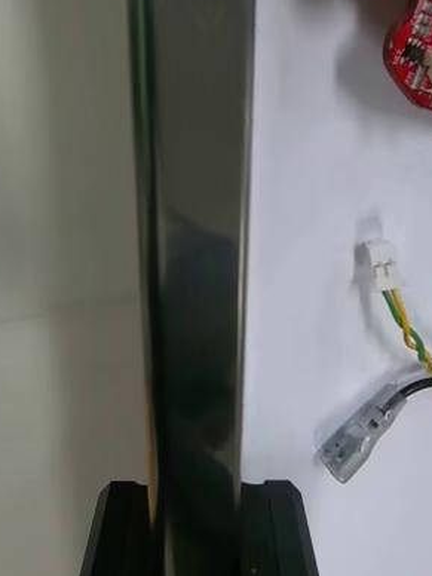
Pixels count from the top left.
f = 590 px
Camera distance of pixel (48, 183)?
1. 19.2cm
2. 10.6cm
2. 10.6cm

Ranking pixel (66, 181) and pixel (276, 199) by distance from the camera, which comes out farther?
1. pixel (276, 199)
2. pixel (66, 181)
1. pixel (276, 199)

Say whether pixel (106, 466) is located less than 34cm from the camera that shot this.
1. No
2. Yes
2. Yes

camera to pixel (92, 489) distance pls
1. 14.8cm
2. 52.2cm
3. 27.8cm
1. 14.8cm

